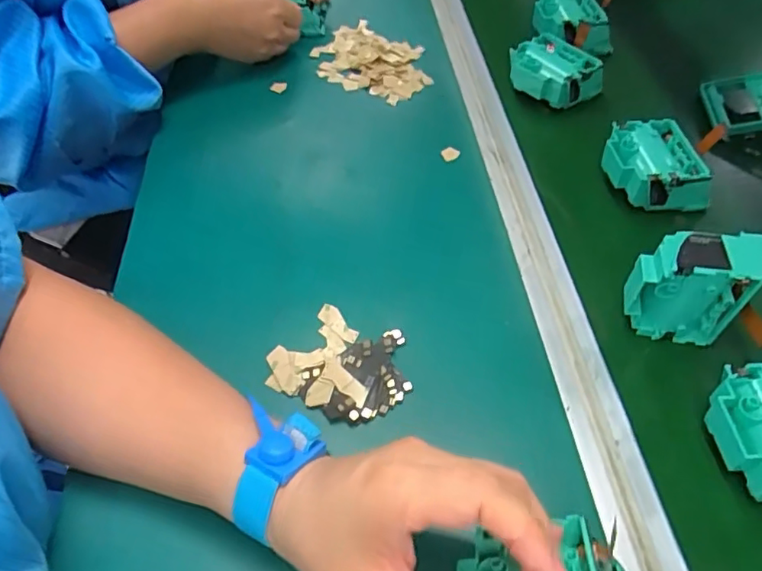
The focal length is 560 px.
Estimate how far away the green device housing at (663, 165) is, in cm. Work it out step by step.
Endpoints: (601, 169), (710, 169)
Physical size ≈ 9.2 cm
Size in the image = 710 - 601 = 109 px
Distance from the camera = focal length * physical size / size in the image = 560 * 9.2 / 109 = 47.3 cm
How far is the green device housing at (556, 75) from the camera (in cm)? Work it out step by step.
Endpoints: (510, 48), (600, 92)
Physical size ≈ 10.3 cm
Size in the image = sqrt((600 - 510)^2 + (92 - 48)^2) = 100 px
Distance from the camera = focal length * physical size / size in the image = 560 * 10.3 / 100 = 57.7 cm
